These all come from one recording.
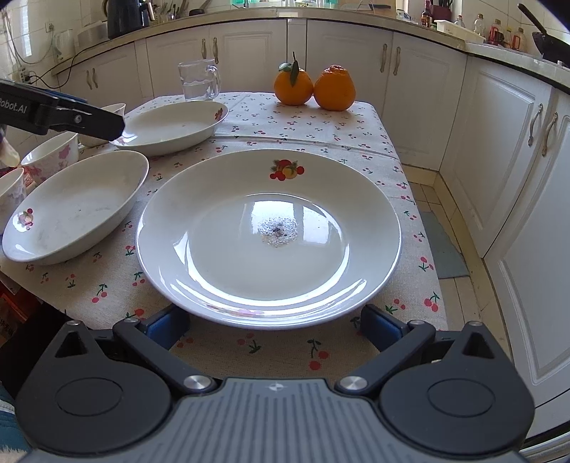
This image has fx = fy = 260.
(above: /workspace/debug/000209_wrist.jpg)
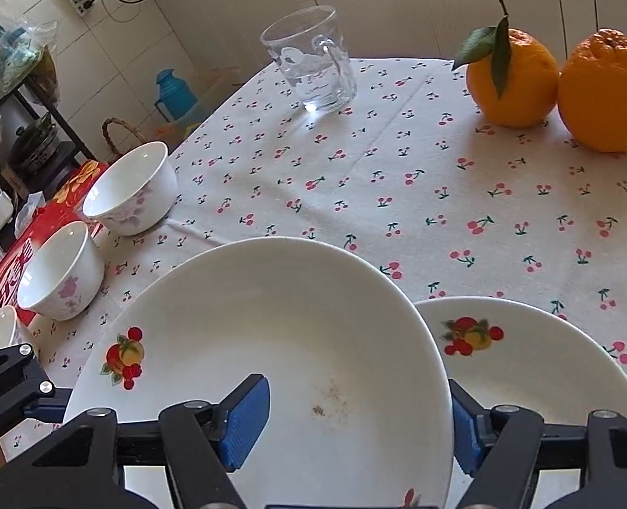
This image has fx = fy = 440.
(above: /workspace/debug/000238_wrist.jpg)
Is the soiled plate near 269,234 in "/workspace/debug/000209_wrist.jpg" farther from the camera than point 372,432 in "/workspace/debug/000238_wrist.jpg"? Yes
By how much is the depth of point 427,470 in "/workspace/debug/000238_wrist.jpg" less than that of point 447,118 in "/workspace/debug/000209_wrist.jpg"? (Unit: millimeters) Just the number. 882
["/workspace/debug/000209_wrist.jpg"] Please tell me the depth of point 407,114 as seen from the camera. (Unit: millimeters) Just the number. 1051
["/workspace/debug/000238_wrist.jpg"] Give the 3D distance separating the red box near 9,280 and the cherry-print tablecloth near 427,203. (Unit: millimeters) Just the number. 684
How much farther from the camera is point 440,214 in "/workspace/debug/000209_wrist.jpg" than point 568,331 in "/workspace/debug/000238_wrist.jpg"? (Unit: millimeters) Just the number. 935
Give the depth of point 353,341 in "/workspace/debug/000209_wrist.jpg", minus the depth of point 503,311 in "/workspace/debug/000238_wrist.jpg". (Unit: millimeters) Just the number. -53
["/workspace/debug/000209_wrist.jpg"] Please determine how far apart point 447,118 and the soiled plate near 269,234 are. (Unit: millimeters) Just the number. 1305
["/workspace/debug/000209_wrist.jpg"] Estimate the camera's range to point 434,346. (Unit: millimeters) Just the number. 77
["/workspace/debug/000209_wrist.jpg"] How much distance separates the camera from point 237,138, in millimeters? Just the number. 349
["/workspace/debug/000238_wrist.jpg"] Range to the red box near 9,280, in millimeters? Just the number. 631
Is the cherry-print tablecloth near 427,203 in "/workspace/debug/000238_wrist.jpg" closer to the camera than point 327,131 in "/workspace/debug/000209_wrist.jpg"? Yes
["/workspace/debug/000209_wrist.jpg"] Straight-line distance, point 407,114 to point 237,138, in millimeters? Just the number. 1087
